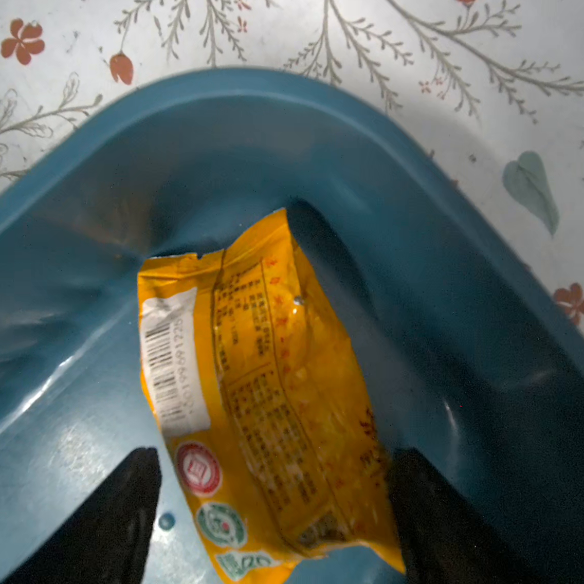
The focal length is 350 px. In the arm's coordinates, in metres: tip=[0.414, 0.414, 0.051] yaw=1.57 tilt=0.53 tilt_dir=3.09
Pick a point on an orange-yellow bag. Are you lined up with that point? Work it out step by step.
Orange-yellow bag: pixel (254, 387)
Where the gripper would land: (281, 466)
Gap right in the picture: about -0.008 m
Gap up in the picture: about 0.021 m
Picture right, in the arm's axes = (cos(yaw), sin(yaw)) = (cos(1.57), sin(1.57)) = (0.001, 1.000)
Picture up, in the arm's axes = (-sin(yaw), cos(yaw)) = (-1.000, 0.001)
Move = gap right * picture right + gap up * picture up = -0.008 * (0.001, 1.000) + 0.021 * (-1.000, 0.001) = (-0.021, -0.008) m
Goal = tip + move = (0.414, 0.414) + (-0.021, -0.008) = (0.393, 0.406) m
Distance to move = sqrt((-0.021)^2 + (-0.008)^2) = 0.022 m
Lined up (within 0.02 m)? 0.022 >= 0.02, so no
